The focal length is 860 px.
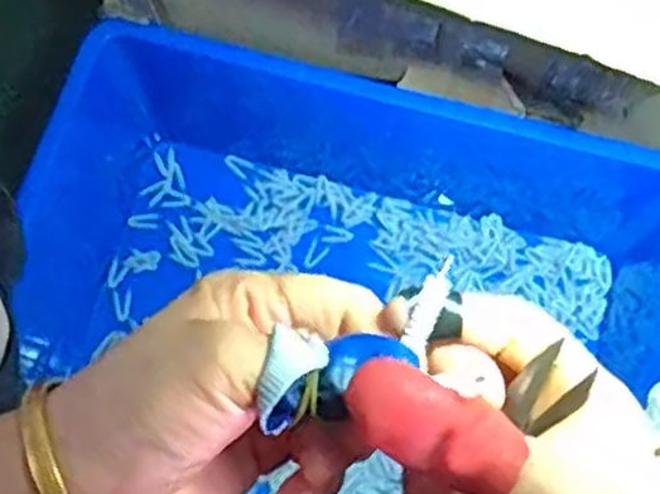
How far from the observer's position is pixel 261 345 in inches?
9.64

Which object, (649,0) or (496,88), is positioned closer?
(649,0)

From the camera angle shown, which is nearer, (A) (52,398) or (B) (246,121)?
(A) (52,398)

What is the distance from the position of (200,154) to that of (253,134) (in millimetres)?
68

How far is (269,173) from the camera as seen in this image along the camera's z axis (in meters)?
1.021

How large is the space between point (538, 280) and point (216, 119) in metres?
0.418

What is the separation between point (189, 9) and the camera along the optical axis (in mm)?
776

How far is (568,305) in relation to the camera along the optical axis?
0.973 metres

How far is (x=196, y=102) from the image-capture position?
997 millimetres

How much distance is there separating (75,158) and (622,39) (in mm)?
723

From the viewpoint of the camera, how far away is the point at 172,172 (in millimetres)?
1033

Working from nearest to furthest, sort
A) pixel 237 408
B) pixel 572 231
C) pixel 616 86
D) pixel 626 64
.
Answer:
pixel 237 408, pixel 626 64, pixel 616 86, pixel 572 231

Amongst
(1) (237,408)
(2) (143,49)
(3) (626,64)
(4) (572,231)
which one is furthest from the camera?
(4) (572,231)

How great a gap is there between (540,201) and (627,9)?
60.4 cm

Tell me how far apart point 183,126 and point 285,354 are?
80.3 centimetres

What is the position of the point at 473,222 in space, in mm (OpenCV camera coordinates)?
(167, -29, 1002)

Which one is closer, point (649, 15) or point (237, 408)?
point (237, 408)

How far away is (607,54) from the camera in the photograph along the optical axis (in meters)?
0.399

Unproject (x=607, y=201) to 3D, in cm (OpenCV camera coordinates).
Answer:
(31.7, -5.3, 97.9)

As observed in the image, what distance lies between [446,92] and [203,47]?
9.34 inches

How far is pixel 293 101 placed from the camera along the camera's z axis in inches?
40.07

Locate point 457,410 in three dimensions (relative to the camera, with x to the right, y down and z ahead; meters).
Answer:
(0.034, 0.043, 0.228)

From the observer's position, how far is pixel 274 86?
3.306 feet
